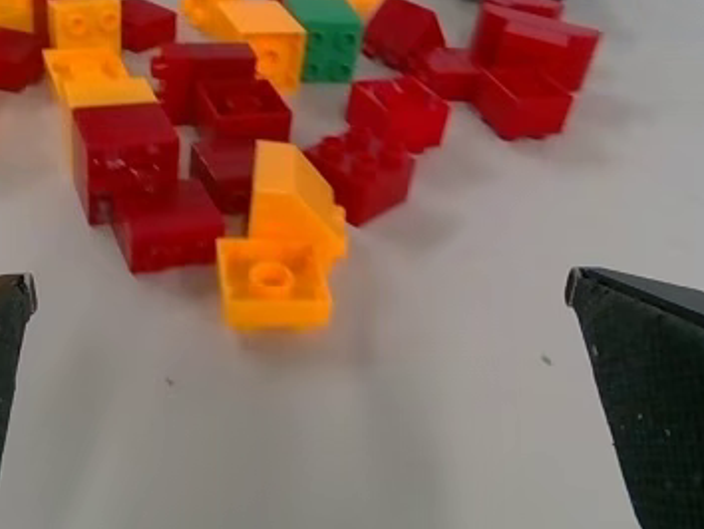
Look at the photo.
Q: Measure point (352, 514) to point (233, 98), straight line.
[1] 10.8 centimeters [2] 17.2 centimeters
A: [2]
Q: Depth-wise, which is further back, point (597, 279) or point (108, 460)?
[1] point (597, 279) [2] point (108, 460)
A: [2]
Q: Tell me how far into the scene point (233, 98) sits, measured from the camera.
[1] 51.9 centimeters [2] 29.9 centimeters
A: [2]
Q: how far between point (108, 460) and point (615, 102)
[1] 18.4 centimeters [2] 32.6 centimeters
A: [2]
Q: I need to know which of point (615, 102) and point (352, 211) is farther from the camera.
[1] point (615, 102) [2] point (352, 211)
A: [1]
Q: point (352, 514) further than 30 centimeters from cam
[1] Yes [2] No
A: [2]
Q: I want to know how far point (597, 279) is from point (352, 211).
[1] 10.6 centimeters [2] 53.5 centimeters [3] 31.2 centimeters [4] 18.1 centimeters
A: [4]
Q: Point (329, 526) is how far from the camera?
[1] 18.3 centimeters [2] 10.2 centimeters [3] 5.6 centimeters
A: [1]
